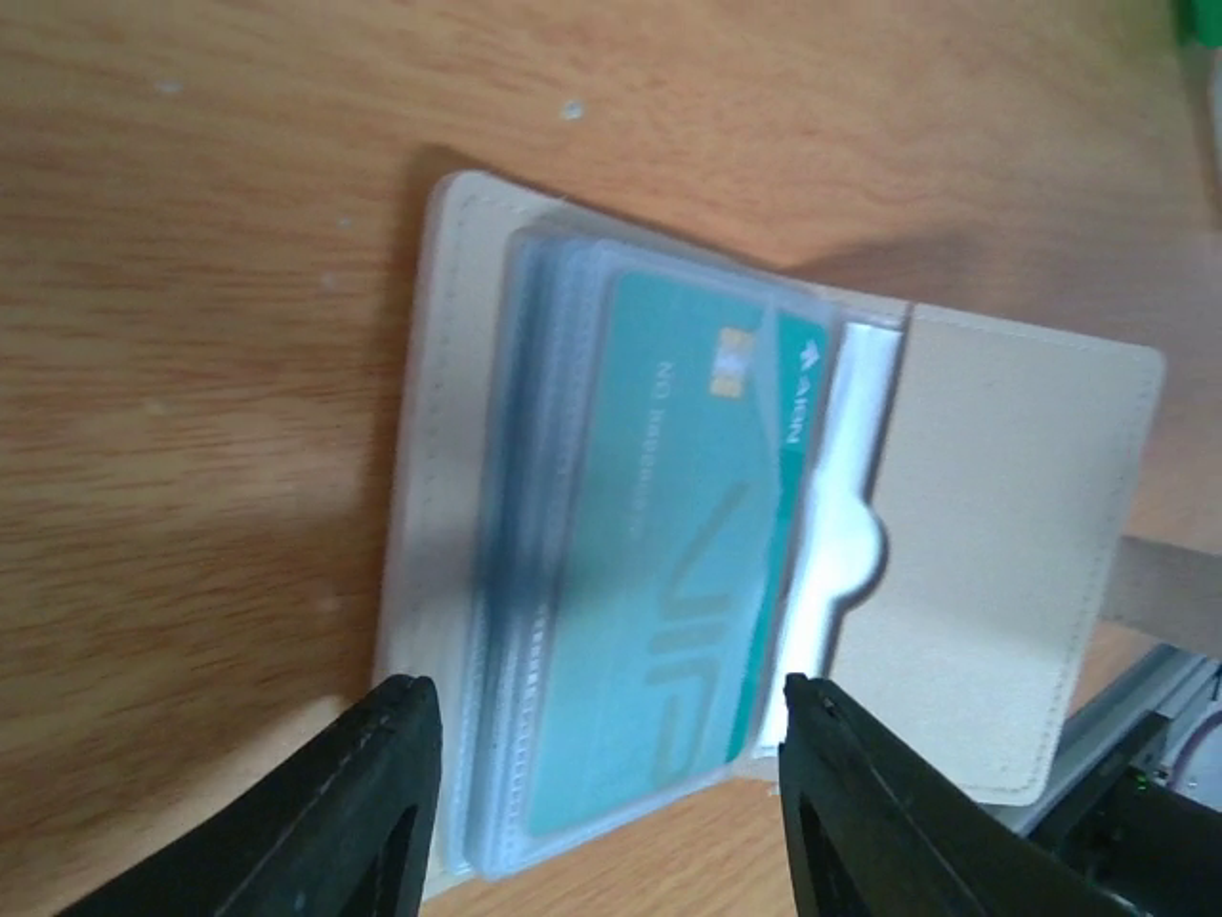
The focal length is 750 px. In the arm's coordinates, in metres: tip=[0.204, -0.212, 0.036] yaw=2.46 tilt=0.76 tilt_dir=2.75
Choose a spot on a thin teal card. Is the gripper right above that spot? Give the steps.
Thin teal card: pixel (711, 373)
Spot straight below the gripper: (532, 666)
Gap right in the picture ≈ 0.033 m
Gap up in the picture ≈ 0.039 m
Picture right, in the arm's axes = (cos(yaw), sin(yaw)) = (cos(2.46), sin(2.46)) = (-0.777, 0.630)
Picture up, in the arm's axes = (-sin(yaw), cos(yaw)) = (-0.630, -0.777)
Move = gap right × picture right + gap up × picture up = 0.033 × (-0.777, 0.630) + 0.039 × (-0.630, -0.777) = (-0.050, -0.010) m
Target = tip + move = (0.204, -0.212) + (-0.050, -0.010) = (0.154, -0.222) m
Distance to move = √((-0.050)² + (-0.010)²) = 0.051 m
Lined up (within 0.02 m)? 0.051 ≥ 0.02, so no
